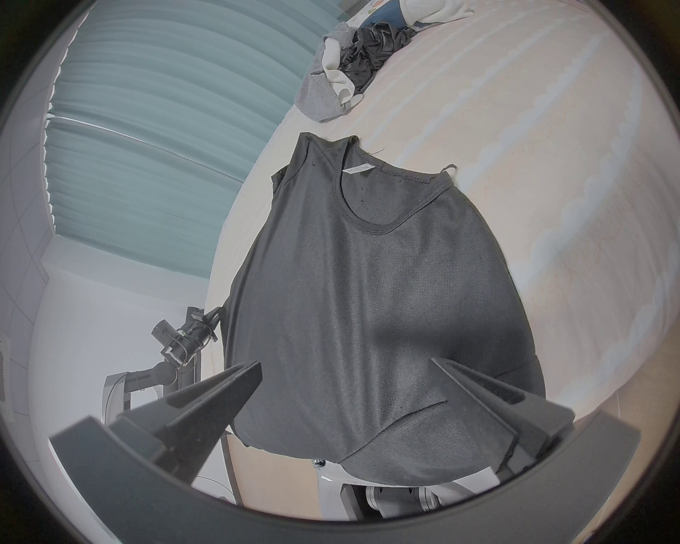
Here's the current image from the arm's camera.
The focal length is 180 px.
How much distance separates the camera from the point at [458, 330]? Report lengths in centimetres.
around 9.7cm
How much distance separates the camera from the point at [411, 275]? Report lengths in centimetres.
around 13.2cm
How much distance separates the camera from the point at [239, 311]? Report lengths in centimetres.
around 42.3cm
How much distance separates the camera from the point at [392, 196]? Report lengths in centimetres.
around 16.2cm
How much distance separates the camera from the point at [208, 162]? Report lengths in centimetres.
around 121.8cm
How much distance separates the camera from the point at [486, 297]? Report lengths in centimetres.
around 8.8cm
